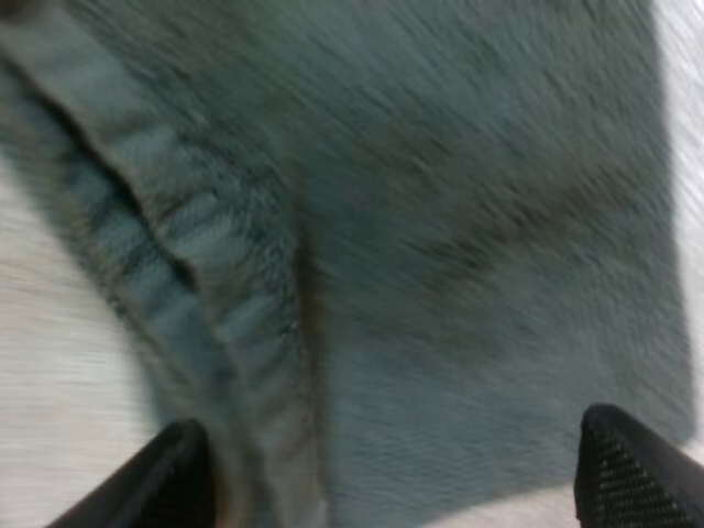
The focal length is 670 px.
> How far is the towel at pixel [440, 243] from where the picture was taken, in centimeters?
15.7 centimeters
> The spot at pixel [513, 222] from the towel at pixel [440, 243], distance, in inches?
0.7 inches
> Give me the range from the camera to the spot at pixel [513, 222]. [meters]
0.155 meters
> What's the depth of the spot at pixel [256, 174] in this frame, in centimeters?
14.3 centimeters
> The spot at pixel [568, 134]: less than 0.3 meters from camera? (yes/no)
Yes
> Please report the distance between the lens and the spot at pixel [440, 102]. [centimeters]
14.5 centimeters
